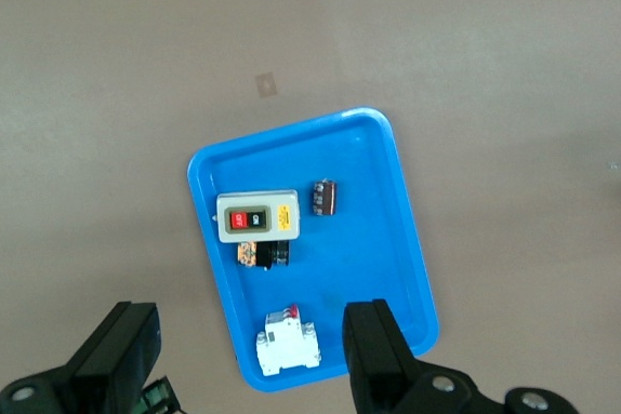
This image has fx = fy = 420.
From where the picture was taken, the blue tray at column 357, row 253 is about 560 mm away.
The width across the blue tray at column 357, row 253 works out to 260 mm.
